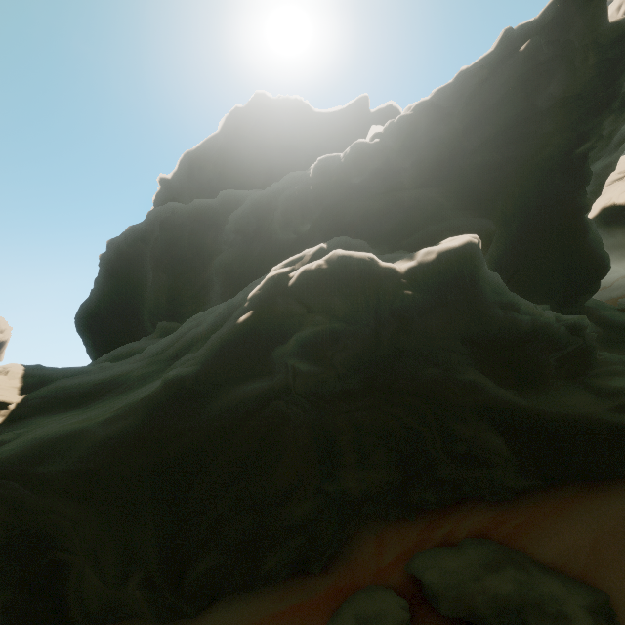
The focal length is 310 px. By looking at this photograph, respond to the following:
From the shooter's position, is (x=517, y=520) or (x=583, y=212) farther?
(x=583, y=212)

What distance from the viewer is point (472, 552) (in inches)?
315

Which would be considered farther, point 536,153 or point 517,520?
point 536,153

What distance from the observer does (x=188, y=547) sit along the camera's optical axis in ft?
26.6

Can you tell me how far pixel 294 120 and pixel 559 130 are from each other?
3951cm

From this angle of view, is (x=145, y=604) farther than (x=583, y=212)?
No

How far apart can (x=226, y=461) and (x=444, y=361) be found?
257 inches

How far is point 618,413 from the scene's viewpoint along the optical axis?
774 cm

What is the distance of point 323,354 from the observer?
358 inches

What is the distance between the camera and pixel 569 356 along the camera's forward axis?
9.70 m

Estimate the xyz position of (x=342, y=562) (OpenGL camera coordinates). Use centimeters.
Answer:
(83, -695, -867)

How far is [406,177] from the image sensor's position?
20.2 metres

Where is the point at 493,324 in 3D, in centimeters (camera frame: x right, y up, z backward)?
(471, -32, -812)

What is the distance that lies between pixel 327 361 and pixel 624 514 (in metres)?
7.94

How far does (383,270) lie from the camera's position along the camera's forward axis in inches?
373

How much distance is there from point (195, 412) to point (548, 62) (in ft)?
70.9

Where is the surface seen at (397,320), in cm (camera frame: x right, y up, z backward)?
(236, -23, -862)

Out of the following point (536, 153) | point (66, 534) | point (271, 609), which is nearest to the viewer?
point (271, 609)

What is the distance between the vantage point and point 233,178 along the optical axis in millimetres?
44000

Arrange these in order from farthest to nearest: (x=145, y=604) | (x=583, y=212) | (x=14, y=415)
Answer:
(x=583, y=212), (x=14, y=415), (x=145, y=604)

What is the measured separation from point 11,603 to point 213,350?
9.79 meters

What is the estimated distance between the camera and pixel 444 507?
9188 millimetres

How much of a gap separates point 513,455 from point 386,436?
336 centimetres
